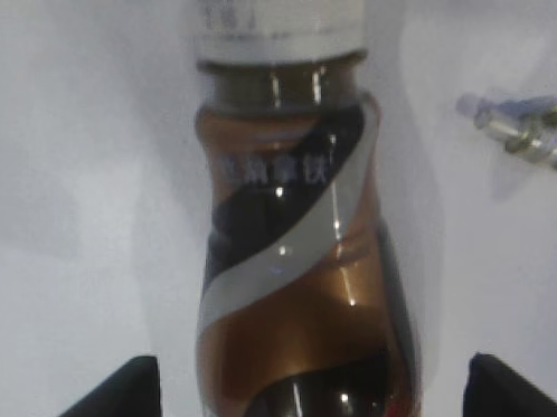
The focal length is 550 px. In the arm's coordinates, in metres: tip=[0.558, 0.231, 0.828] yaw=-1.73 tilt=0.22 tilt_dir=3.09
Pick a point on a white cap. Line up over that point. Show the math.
White cap: at (282, 27)
Where the gripper would land: (314, 395)
Gap right in the picture ≈ -0.007 m
Gap up in the picture ≈ 0.073 m
Picture right, in the arm's axes = (cos(yaw), sin(yaw)) = (cos(-1.73), sin(-1.73)) = (-0.159, -0.987)
Picture up, in the arm's axes = (-sin(yaw), cos(yaw)) = (0.987, -0.159)
Move = gap right × picture right + gap up × picture up = -0.007 × (-0.159, -0.987) + 0.073 × (0.987, -0.159) = (0.073, -0.005) m
Target = tip + move = (0.558, 0.231) + (0.073, -0.005) = (0.631, 0.226) m
Distance to move = √(0.073² + (-0.005)²) = 0.073 m
Lined up before moving (within 0.02 m)? 0.073 ≥ 0.02, so no
